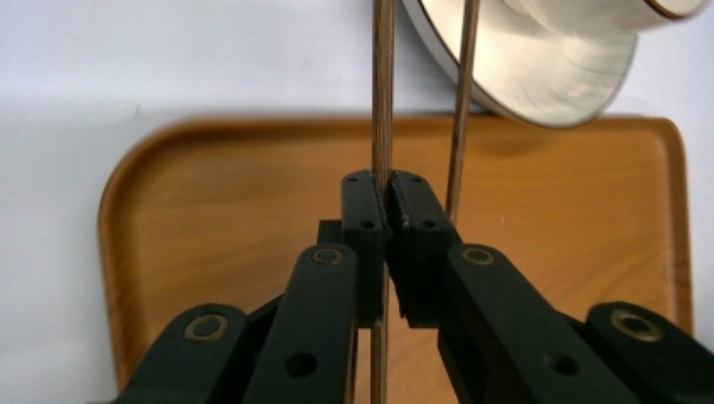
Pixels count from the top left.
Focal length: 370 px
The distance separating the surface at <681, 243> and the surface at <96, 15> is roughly 398 millimetres.
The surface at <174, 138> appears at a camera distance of 114 millimetres.
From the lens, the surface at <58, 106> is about 109 millimetres away.
